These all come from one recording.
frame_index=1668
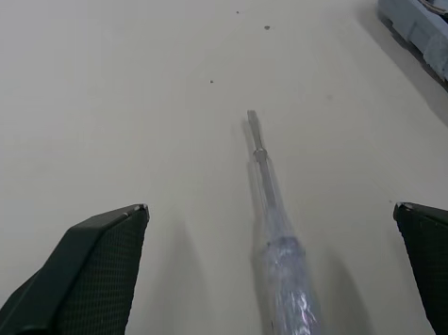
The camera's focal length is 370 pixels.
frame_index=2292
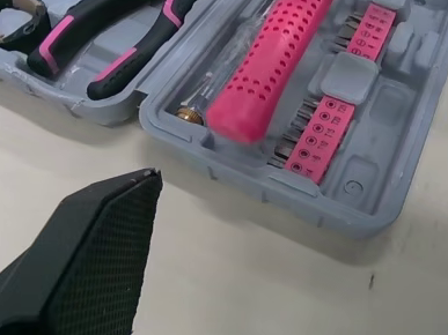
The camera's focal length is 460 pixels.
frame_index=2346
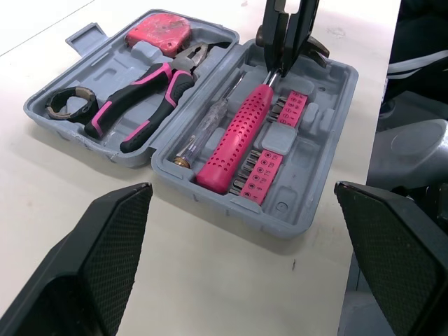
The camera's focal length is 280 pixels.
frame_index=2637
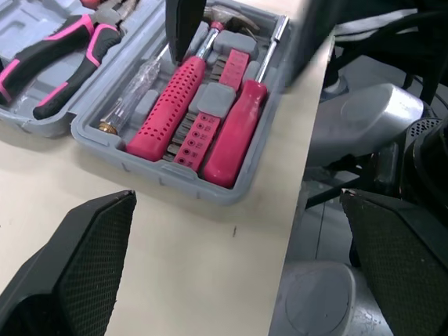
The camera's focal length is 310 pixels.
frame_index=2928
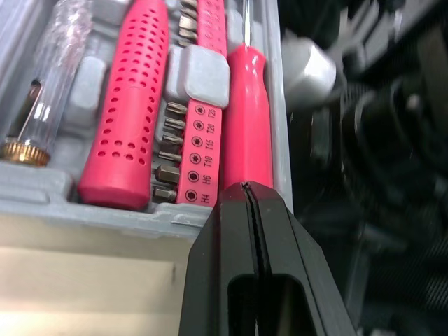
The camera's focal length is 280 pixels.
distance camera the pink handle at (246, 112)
11.2 centimetres.

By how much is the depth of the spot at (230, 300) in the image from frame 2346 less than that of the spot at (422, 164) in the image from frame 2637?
10.3 centimetres.

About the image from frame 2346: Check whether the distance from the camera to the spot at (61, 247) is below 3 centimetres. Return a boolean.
False

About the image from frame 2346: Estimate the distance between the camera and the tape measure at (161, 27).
30.2 centimetres.

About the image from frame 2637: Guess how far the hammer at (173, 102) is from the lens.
22.1 centimetres.

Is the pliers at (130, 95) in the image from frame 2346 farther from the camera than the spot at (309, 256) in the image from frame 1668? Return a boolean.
True

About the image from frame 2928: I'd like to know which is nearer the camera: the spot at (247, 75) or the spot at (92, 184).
The spot at (92, 184).

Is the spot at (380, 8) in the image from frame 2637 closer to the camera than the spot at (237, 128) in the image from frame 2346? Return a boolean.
False

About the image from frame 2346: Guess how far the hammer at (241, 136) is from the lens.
21.5 centimetres.

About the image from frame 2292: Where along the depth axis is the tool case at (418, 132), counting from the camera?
19.4 centimetres.

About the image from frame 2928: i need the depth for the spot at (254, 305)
5.9 centimetres.

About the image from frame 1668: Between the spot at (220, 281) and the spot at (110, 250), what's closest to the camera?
The spot at (110, 250).

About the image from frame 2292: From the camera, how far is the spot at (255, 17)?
23.9 centimetres.

